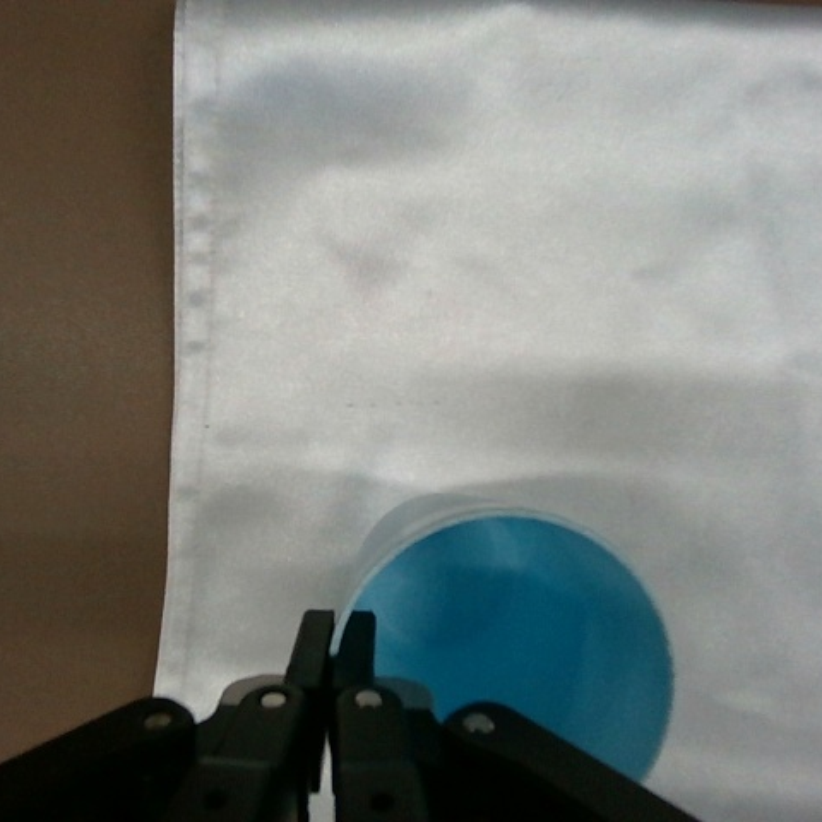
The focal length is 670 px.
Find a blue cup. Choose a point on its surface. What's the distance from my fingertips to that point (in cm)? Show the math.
Where the fingertips would meet: pixel (337, 669), depth ≈ 16.4 cm
Blue cup: pixel (504, 607), depth ≈ 23.1 cm
Ahead = object depth - fingertip depth = 23.1 - 16.4 = 6.7 cm
Right of the fingertips ≈ 5.4 cm
Down from the fingertips ≈ 0.4 cm
Distance = sqrt(ahead^2 + right^2 + down^2) = sqrt(6.7^2 + 5.4^2 + 0.4^2) = 8.6 cm
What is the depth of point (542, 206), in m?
0.238
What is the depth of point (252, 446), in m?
0.239
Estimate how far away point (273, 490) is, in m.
0.240
